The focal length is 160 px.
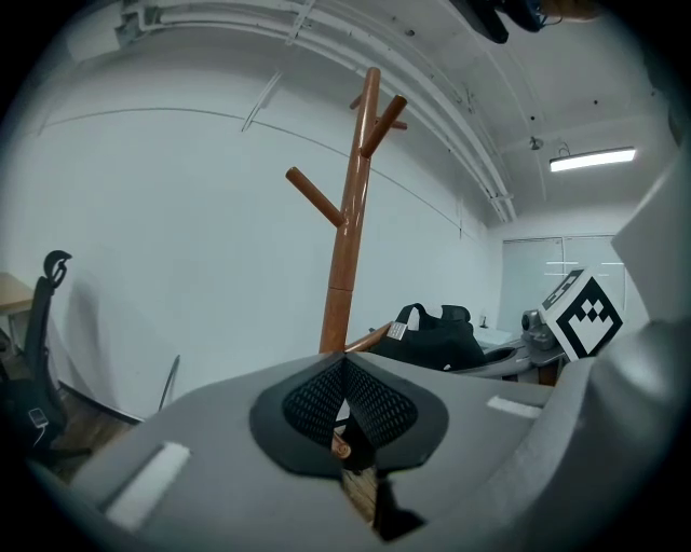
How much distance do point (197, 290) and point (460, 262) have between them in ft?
8.35

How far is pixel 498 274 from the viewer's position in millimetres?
2349

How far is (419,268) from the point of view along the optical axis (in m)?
1.41

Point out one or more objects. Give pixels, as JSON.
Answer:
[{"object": "white wall", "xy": [161, 216]}]

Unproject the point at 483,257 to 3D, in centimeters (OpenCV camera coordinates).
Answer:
(240.9, -29.8, 236.7)

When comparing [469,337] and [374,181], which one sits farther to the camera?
[374,181]

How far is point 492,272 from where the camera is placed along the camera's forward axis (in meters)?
2.43

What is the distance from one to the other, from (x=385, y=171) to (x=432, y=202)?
26.75 inches

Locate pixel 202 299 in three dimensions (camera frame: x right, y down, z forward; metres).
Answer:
(-0.725, 0.128, 0.661)

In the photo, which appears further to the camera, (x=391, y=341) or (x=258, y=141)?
(x=258, y=141)

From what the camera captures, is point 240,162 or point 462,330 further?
point 240,162

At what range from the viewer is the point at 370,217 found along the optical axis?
1.15m

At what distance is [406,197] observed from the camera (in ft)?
4.42

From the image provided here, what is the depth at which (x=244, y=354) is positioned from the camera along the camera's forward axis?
75.6 centimetres

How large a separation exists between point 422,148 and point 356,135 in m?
2.06

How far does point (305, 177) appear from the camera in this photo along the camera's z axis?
17.0 cm

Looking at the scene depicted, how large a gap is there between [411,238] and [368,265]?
543 millimetres

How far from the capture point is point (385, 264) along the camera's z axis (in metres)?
1.21
